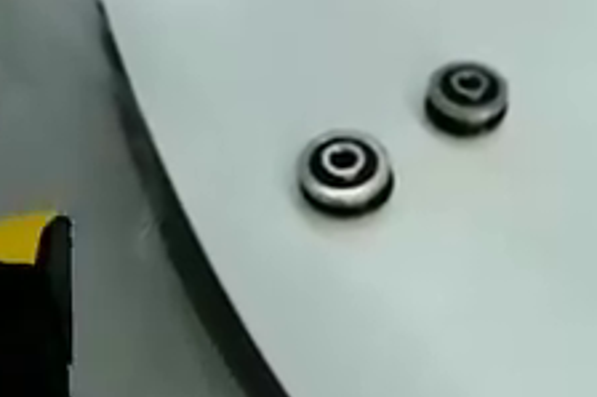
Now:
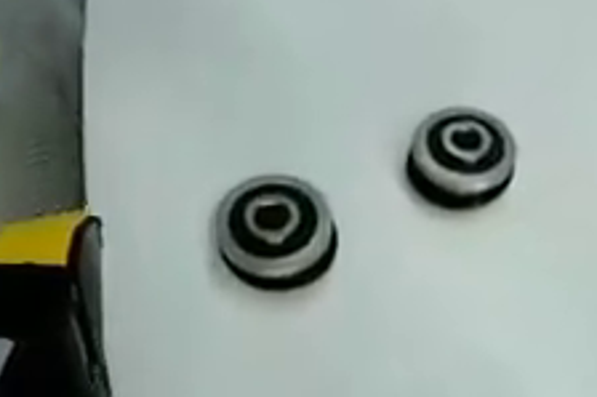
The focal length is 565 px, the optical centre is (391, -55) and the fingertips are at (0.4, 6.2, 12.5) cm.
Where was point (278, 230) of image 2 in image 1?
[350, 169]
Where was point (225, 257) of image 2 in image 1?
[307, 194]
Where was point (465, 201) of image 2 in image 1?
[475, 129]
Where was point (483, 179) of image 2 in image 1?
[487, 110]
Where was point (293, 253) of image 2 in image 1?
[363, 185]
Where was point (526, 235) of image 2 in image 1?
[529, 153]
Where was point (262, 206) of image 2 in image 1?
[334, 152]
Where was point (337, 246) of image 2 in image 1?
[393, 176]
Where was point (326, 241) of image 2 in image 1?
[386, 173]
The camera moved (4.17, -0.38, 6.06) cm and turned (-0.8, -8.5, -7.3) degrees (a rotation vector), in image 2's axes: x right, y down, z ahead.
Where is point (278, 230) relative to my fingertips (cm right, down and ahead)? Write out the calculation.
Match in image 1: (350, 169)
Lens distortion: significant, but it mostly cancels in the depth
Corrected for the turn = (350, 169) rotated by (0.8, 8.5, 7.3) degrees = (406, 158)
Parallax in x = 406 − 278 = 128 px
Pixels from centre = 406 − 391 = 15 px
Depth = (focal length × move right − pixels from centre × move ahead) ÷ parallax = (565 × 4.17 − 15 × 6.06) ÷ 128 = (2356.05 − 90.9) ÷ 128 = 2265.15 ÷ 128 = 17.7 cm
Right of the camera ≈ -4.0 cm
Down from the camera ≈ 9.9 cm
From the fingertips = (right, down, depth) − fingertips = (-4.0, 9.9, 17.7) − (0.4, 6.2, 12.5) = (-4.4, 3.7, 5.2) cm
If I closed now, would that point be between the fingertips? no
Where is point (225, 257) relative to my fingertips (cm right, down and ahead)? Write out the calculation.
Match in image 1: (307, 194)
Lens distortion: too large to triangulate
Depth by eye ≈ 16.5 cm
Right of the camera ≈ -5.6 cm
Down from the camera ≈ 10.6 cm
From the fingertips = (right, down, depth) − fingertips = (-5.6, 10.6, 16.5) − (0.4, 6.2, 12.5) = (-6.0, 4.4, 4.0) cm
If I closed now, would that point be between the fingertips? no
